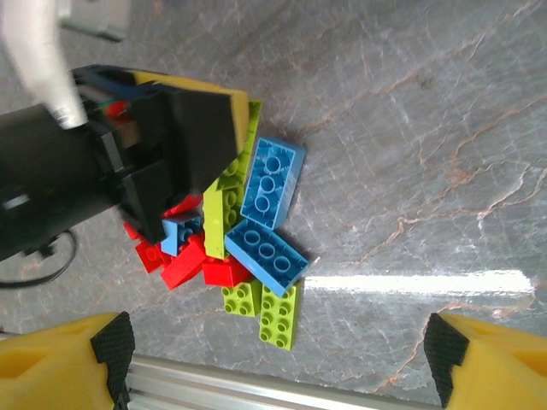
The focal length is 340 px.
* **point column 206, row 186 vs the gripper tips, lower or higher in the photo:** higher
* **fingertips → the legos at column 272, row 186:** 17 cm
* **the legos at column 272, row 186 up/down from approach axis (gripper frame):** 3 cm down
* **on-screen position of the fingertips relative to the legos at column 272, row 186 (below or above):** below
